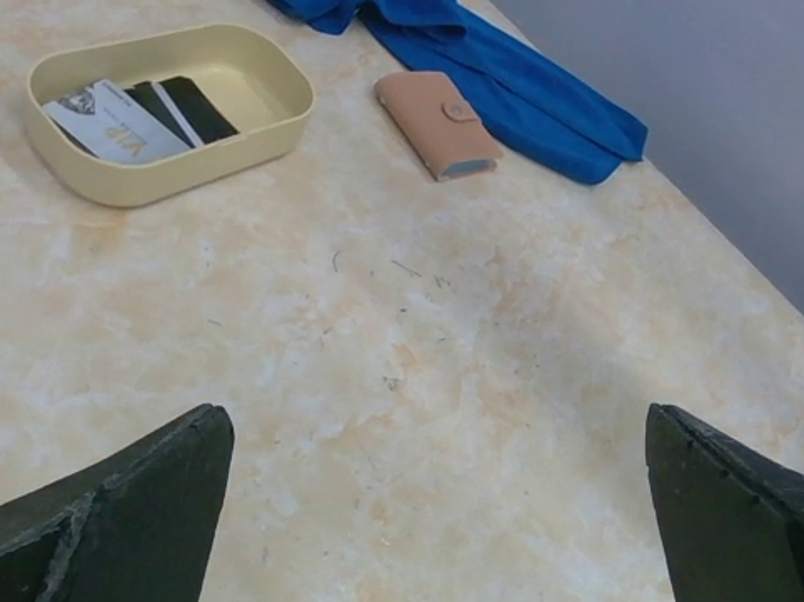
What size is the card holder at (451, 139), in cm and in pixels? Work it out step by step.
Real size ≈ 11.0 cm
Edge pixels: (401, 72), (475, 173)
Apparent size = √((475 - 401)² + (173 - 72)²) = 125 px
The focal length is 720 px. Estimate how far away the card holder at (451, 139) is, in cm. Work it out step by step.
Distance = focal length × real size / apparent size = 720 × 11.0 / 125 = 63.4 cm
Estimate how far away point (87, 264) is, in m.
0.424
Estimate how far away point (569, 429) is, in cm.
51.6
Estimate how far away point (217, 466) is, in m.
0.140
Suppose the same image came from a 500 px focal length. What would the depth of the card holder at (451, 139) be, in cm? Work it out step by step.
Distance = focal length × real size / apparent size = 500 × 11.0 / 125 = 44.0 cm
